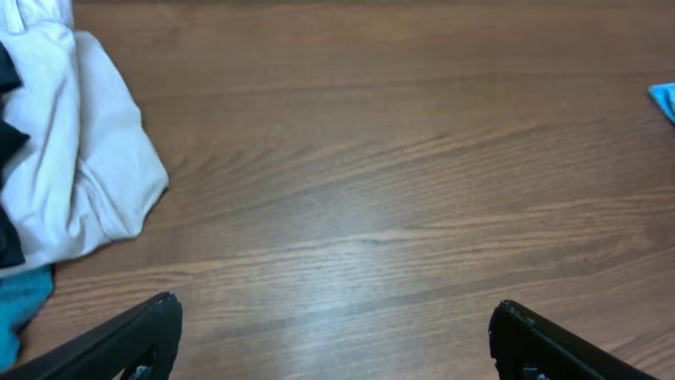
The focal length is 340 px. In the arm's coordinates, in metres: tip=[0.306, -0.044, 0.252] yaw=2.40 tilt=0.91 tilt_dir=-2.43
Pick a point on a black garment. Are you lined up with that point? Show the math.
Black garment: at (13, 138)
Spot straight below the gripper: (296, 342)
Gap right in the picture ≈ -0.231 m
Gap up in the picture ≈ 0.138 m
Picture right, in the arm's axes = (cos(yaw), sin(yaw)) = (cos(2.40), sin(2.40)) = (-0.737, 0.675)
Picture up, in the arm's axes = (-sin(yaw), cos(yaw)) = (-0.675, -0.737)
Move = gap right · picture right + gap up · picture up = -0.231 · (-0.737, 0.675) + 0.138 · (-0.675, -0.737) = (0.077, -0.258) m
New position = tip + move = (0.306, -0.044) + (0.077, -0.258) = (0.383, -0.302) m
Distance to move = √(0.077² + (-0.258)²) = 0.269 m
Lined up (within 0.02 m)? 0.269 ≥ 0.02, so no
